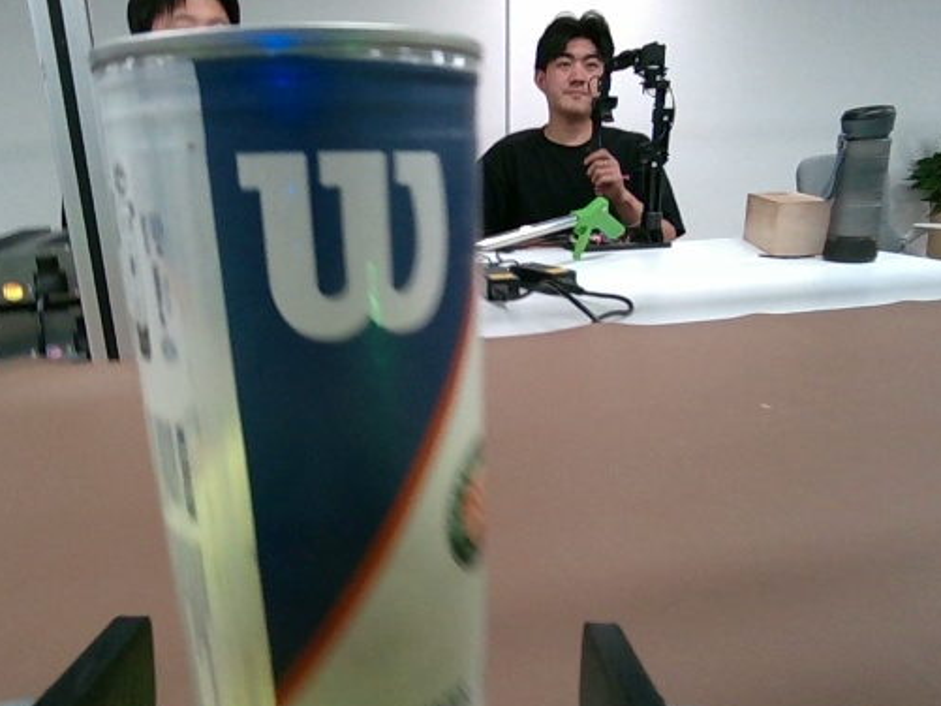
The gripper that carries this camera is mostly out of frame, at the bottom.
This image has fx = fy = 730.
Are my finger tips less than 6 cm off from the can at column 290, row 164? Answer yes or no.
no
